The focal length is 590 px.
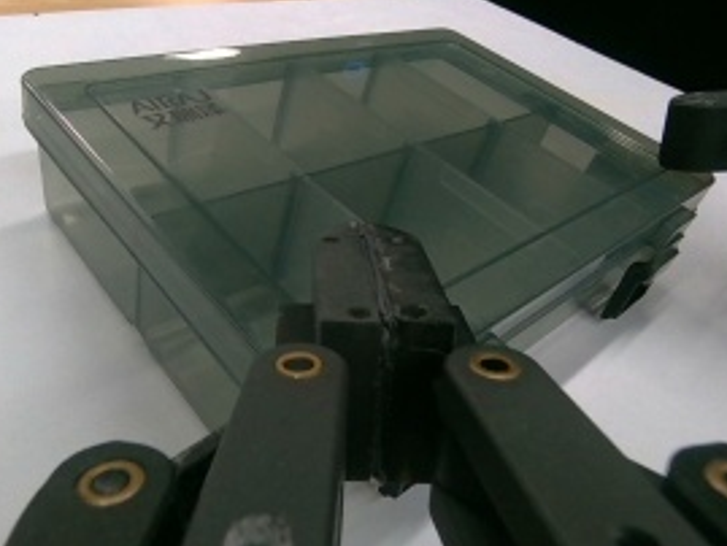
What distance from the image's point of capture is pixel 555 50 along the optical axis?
47.3 centimetres

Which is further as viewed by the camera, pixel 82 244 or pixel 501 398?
pixel 82 244

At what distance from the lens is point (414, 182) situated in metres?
0.190

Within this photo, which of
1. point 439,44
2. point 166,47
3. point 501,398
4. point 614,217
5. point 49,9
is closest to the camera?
point 501,398

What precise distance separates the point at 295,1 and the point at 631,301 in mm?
312

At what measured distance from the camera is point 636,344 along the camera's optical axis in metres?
0.215

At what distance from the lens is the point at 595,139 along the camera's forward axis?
0.237 m

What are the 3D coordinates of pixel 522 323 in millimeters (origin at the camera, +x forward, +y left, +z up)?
(150, -39, -12)

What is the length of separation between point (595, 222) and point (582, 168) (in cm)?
4.6

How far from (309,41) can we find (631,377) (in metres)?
0.165

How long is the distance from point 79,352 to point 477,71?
0.669 ft

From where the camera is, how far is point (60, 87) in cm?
15.4

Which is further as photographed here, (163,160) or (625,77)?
(625,77)

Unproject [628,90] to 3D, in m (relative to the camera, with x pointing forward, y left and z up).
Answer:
(0.439, -0.187, 0.131)

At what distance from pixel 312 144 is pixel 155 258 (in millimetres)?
70

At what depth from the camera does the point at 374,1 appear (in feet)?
1.488

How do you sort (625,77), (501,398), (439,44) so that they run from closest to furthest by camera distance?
(501,398) → (439,44) → (625,77)

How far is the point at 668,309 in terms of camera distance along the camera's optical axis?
0.779 ft

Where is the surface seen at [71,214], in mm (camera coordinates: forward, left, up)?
(163, 85, 17)

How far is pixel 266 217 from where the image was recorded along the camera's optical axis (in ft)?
0.510

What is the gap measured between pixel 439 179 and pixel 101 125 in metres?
0.101

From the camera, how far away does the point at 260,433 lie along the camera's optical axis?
0.060 m

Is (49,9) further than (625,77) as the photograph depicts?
No
